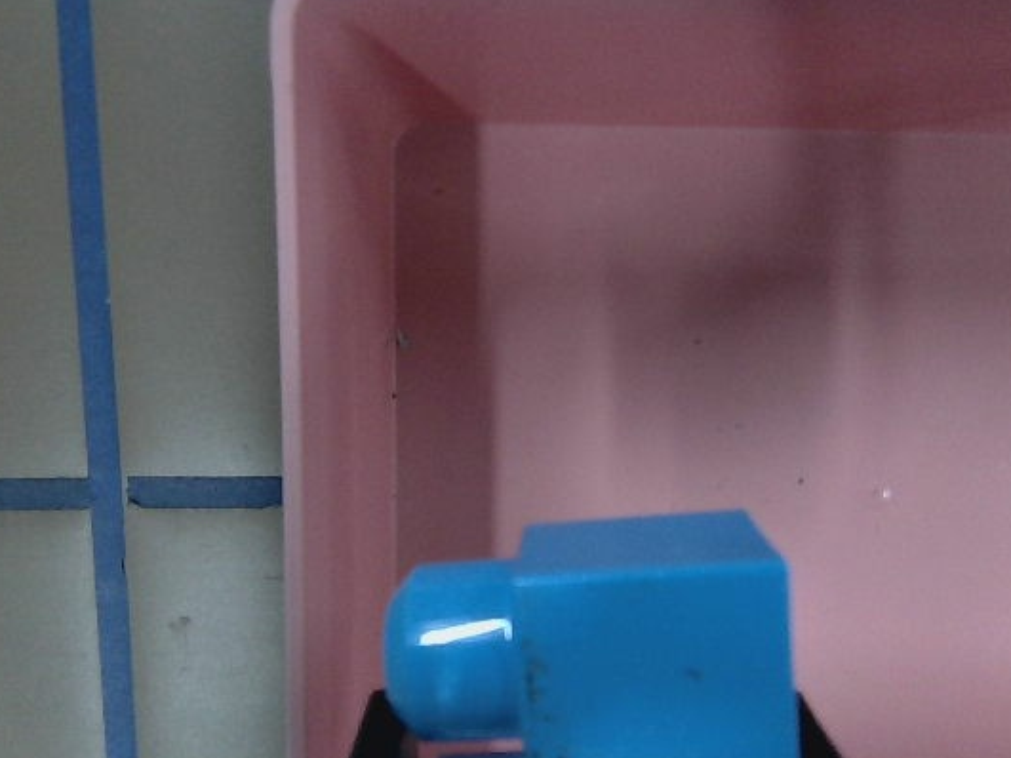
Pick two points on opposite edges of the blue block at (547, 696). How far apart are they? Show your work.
Real size ≈ 6.1 cm
Edges: (392, 703), (793, 686)
Size in the image = sqrt((793 - 392)^2 + (703 - 686)^2) = 401 px
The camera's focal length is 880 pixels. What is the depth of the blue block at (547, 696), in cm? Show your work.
Depth = focal length * real size / size in the image = 880 * 6.1 / 401 = 13.4 cm
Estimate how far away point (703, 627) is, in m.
0.125
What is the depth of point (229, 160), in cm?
27.1
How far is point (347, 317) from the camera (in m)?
0.209
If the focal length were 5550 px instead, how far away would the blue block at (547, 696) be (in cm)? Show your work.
Depth = focal length * real size / size in the image = 5550 * 6.1 / 401 = 84.4 cm
